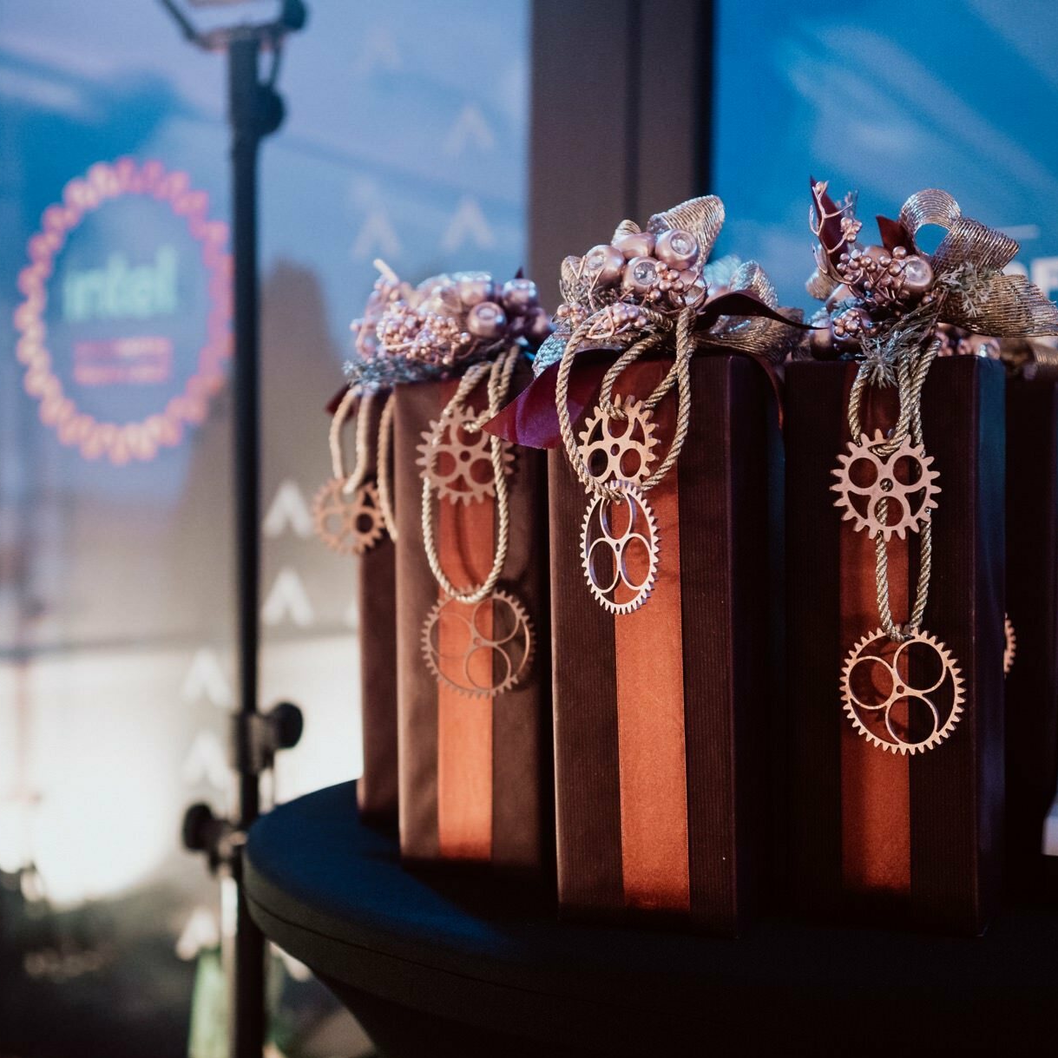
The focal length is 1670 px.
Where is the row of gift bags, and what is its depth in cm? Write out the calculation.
Pixel: (711, 652)
Edge pixels: (361, 652), (1056, 647)
Size in pixels = sqrt((1056 - 361)^2 + (652 - 647)^2) = 695 px
Real size ≈ 44.2 cm
Distance from the camera = focal length * real size / size in pixels = 1670 * 44.2 / 695 = 106.2 cm
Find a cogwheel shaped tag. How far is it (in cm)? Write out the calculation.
Pixel: (620, 547)
Edge pixels: (618, 478), (621, 614)
Size in pixels = sqrt((621 - 618)^2 + (614 - 478)^2) = 136 px
Real size ≈ 8.5 cm
Distance from the camera = focal length * real size / size in pixels = 1670 * 8.5 / 136 = 104.4 cm
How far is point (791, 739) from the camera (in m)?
1.07
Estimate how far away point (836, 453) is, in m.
1.04
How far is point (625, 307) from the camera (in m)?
1.06
